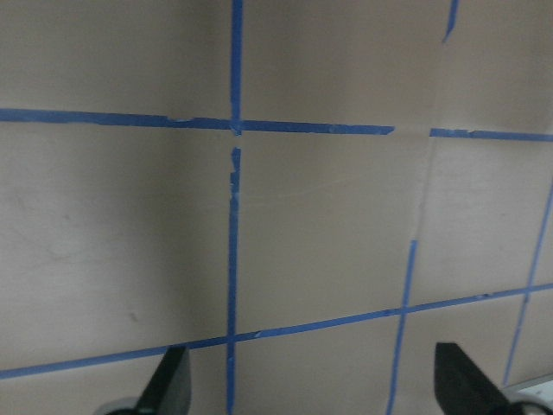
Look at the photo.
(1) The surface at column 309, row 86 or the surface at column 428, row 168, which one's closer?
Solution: surface at column 309, row 86
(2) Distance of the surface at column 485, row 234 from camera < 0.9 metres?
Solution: yes
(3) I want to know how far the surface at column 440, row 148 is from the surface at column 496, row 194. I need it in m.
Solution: 0.130
